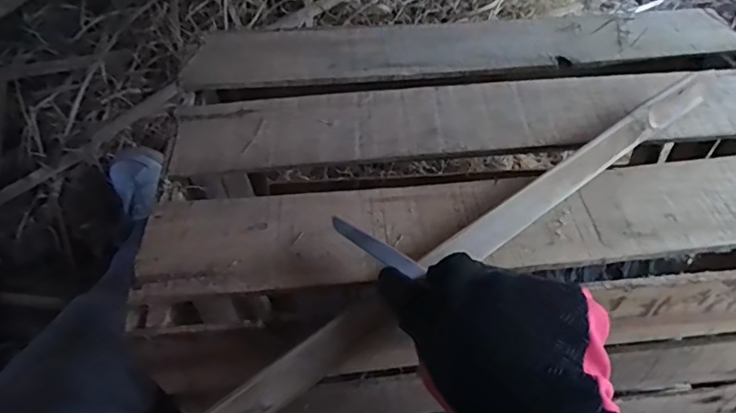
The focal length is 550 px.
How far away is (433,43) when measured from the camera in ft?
1.897

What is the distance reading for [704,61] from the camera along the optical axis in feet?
1.776

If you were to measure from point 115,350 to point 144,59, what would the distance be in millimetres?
614

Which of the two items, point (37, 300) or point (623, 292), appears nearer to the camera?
point (623, 292)

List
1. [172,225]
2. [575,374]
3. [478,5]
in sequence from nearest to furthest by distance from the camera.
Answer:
[575,374] → [172,225] → [478,5]

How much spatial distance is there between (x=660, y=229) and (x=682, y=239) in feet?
0.057

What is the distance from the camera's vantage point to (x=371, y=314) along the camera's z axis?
0.361 metres

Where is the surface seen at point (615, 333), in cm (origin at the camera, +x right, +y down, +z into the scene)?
(21.0, 10.7, 43.8)

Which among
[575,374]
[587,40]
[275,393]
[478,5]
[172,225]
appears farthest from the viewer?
[478,5]

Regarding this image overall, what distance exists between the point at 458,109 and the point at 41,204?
0.753 metres

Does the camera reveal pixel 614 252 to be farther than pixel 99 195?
No

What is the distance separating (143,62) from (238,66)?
0.564 metres

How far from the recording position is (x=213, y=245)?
1.391 feet

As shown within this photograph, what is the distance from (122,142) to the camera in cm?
95.6

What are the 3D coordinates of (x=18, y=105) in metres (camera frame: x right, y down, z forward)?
(-0.606, -0.177, 1.045)

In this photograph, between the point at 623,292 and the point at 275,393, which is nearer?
the point at 275,393

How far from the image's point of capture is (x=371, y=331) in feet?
1.221

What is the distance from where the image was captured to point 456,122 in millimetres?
494

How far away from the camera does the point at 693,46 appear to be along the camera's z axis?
0.548 m

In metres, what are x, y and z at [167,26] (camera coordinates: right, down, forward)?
(-0.351, -0.322, 1.035)

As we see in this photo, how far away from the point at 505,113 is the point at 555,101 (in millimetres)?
51

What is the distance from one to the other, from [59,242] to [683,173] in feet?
2.918

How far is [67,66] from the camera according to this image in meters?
1.155
